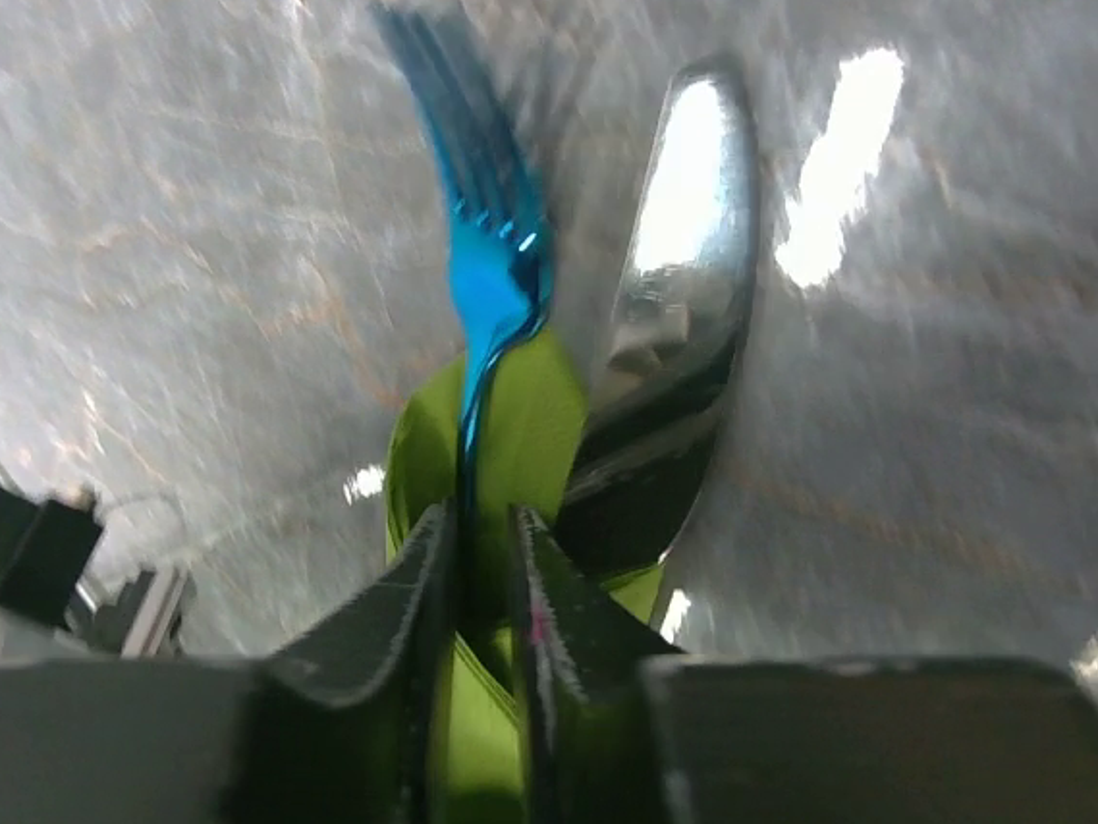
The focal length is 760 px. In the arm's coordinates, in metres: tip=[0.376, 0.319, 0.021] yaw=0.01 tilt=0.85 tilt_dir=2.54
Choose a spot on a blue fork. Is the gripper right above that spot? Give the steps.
Blue fork: at (493, 193)
Spot straight below the gripper: (482, 521)
Error right in the image ≈ 0.000 m
Error up in the image ≈ 0.063 m
Image right, in the arm's axes = (cos(yaw), sin(yaw)) = (cos(0.01), sin(0.01)) = (1.000, 0.010)
Image up, in the arm's axes = (-sin(yaw), cos(yaw)) = (-0.010, 1.000)
Move = error right × image right + error up × image up = 0.000 × (1.000, 0.010) + 0.063 × (-0.010, 1.000) = (-0.001, 0.063) m
Target = tip + move = (0.376, 0.319) + (-0.001, 0.063) = (0.375, 0.382) m
Length of the move = √((-0.001)² + 0.063²) = 0.063 m
Lined up (within 0.02 m)? 0.063 ≥ 0.02, so no
